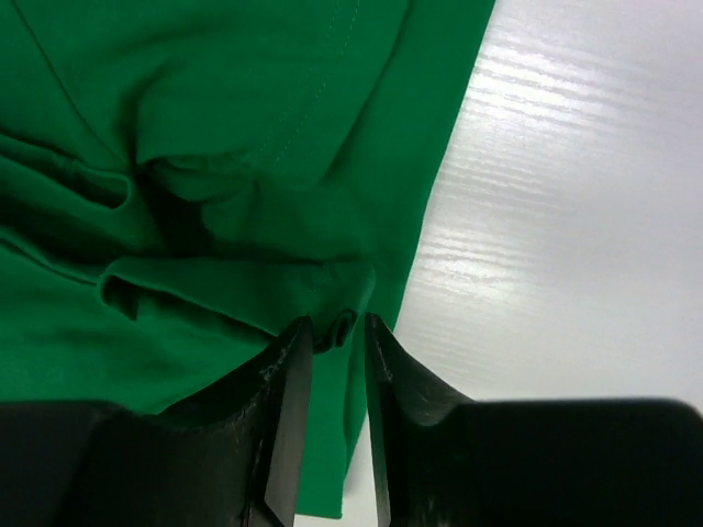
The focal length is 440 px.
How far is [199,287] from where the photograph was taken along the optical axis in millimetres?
158

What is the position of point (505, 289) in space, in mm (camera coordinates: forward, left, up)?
(187, -65, -10)

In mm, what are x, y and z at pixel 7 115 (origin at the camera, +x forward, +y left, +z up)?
(145, 117, 51)

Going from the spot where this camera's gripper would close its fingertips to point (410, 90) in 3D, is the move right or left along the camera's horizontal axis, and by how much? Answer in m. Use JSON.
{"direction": "right", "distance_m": 0.025}

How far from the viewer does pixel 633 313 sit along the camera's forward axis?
7.45 inches

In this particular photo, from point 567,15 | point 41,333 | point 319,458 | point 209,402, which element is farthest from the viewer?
point 319,458

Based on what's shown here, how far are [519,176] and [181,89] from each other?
12.4cm

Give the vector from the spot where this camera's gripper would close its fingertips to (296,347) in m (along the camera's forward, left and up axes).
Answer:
(-0.036, 0.010, -0.002)

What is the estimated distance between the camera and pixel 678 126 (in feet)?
0.506

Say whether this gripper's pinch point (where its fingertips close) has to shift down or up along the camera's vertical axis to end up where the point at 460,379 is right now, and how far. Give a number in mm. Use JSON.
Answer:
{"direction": "down", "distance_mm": 35}

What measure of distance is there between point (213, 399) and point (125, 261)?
3.98 inches

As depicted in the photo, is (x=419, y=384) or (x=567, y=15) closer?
(x=419, y=384)

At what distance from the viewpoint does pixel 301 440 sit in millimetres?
124

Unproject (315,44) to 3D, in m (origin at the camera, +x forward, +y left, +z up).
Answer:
(0.139, 0.012, 0.072)

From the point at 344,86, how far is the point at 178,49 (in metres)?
0.054

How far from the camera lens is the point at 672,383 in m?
0.205

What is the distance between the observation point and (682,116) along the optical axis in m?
0.153

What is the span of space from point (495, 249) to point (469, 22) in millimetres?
85

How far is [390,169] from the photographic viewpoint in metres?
0.159

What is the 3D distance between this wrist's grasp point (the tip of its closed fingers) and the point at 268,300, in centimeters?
3.1

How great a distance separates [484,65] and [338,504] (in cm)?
21.7

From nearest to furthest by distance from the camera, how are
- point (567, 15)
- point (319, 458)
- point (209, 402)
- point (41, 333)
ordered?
1. point (209, 402)
2. point (567, 15)
3. point (41, 333)
4. point (319, 458)

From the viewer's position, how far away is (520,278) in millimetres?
184

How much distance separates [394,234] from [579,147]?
75mm

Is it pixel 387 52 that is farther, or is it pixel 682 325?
pixel 682 325

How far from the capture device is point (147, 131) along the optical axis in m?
0.143

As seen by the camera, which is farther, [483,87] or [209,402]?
[483,87]
